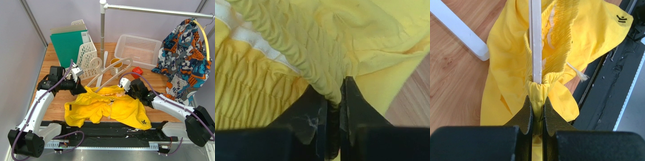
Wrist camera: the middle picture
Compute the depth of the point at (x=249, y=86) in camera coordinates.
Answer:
6.2 inches
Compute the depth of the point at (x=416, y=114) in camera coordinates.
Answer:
9.8 inches
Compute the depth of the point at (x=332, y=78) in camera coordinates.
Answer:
5.1 inches
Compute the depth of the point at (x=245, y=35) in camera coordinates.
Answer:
6.0 inches
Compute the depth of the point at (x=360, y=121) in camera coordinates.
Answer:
3.5 inches
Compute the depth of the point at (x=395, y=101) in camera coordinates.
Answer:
9.4 inches
